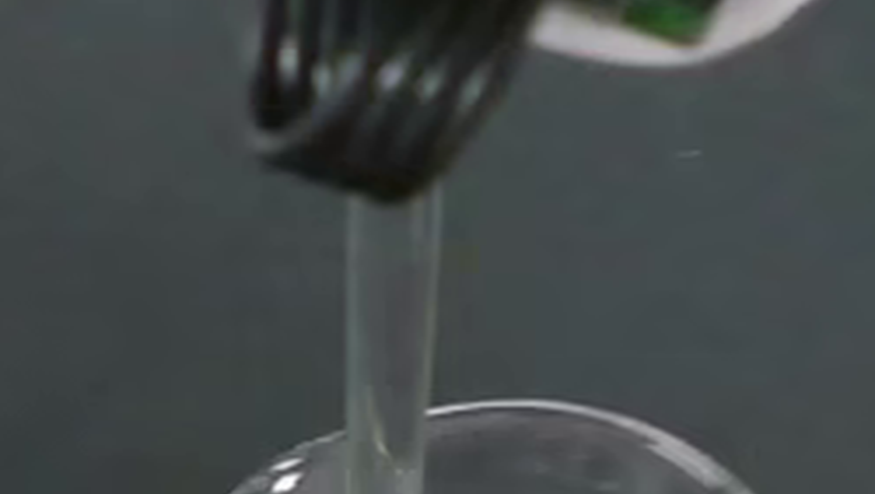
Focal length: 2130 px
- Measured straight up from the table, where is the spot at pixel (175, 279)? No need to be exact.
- 0 inches
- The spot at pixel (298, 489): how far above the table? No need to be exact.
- 4 inches
